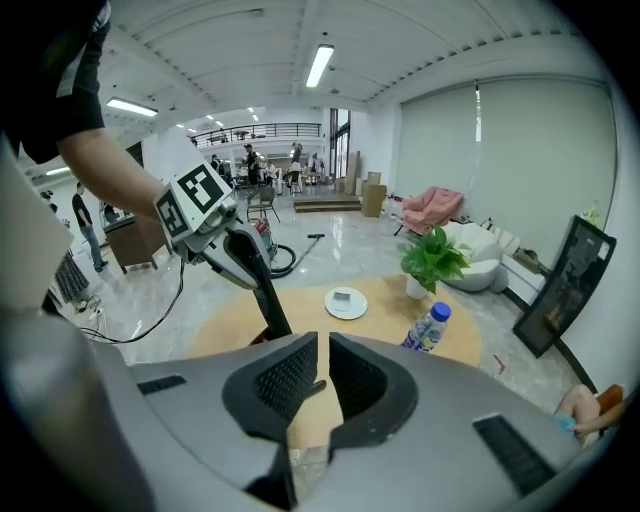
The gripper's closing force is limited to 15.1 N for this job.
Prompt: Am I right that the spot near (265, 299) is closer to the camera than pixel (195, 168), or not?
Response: Nope.

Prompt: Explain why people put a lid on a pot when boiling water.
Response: A lid traps heat and steam, so the water boils faster and uses less energy.

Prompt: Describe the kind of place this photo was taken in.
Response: It is a large, bright indoor space with white walls and a shiny pale floor.

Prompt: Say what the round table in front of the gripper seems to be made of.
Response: It seems to be made of light-coloured wood.

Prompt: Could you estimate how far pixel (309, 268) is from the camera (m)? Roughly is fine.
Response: 1.52

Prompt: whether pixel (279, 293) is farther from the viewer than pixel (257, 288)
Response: Yep.

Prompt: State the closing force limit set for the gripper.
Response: 15.1 N

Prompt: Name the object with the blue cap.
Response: It is a plastic bottle with a label around it.

